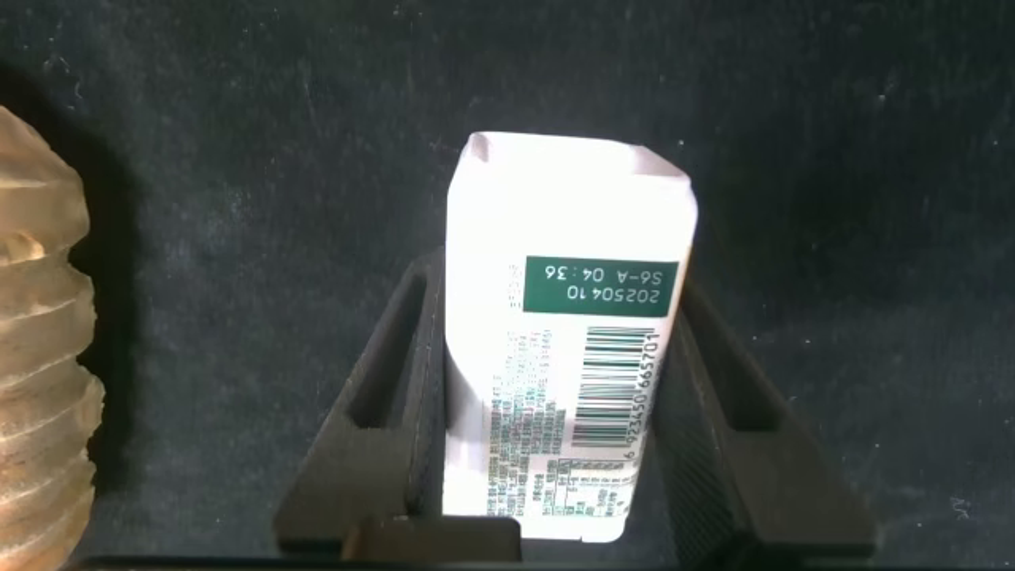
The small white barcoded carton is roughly 0.043 m across.
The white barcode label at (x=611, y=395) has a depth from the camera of 0.107 m.
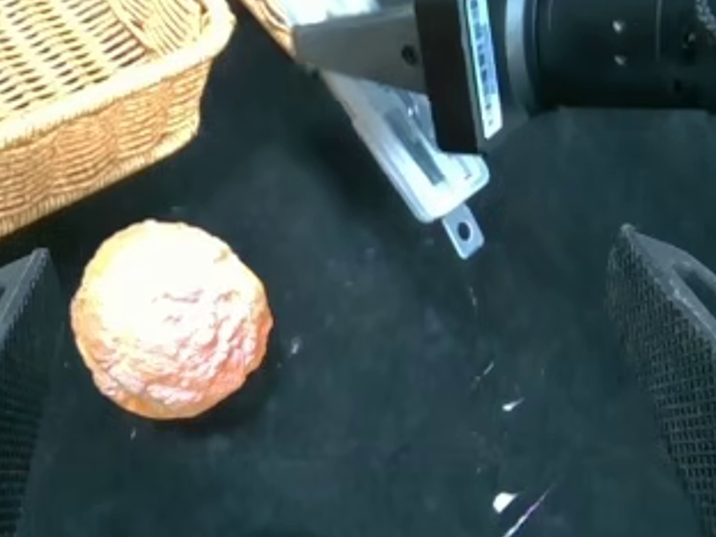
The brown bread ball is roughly 0.072 m across.
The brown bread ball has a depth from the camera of 0.257 m.
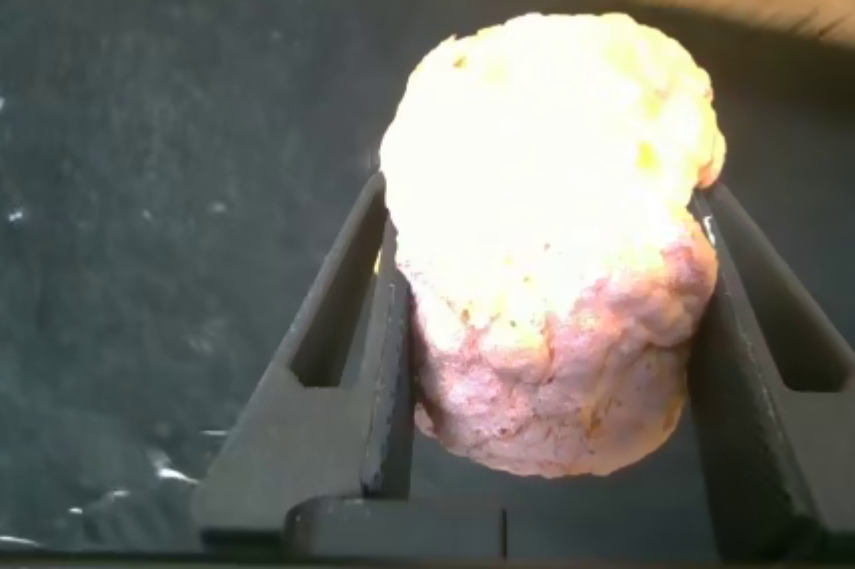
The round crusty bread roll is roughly 0.043 m across.
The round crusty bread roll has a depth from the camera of 0.088 m.
